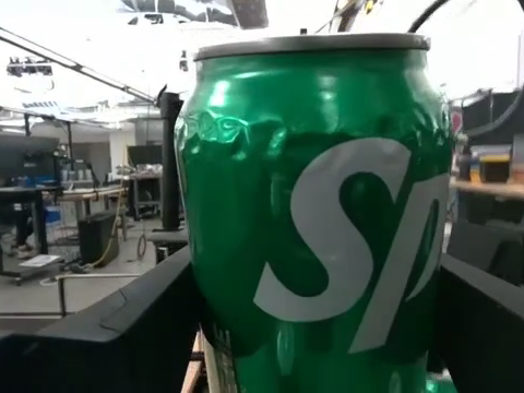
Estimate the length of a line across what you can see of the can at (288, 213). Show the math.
Physical size ≈ 5.6 cm
Edges: (186, 213), (444, 213)
Size in pixels = 444 - 186 = 258 px
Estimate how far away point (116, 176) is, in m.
5.034
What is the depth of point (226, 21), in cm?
385.0
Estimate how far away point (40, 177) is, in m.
3.555
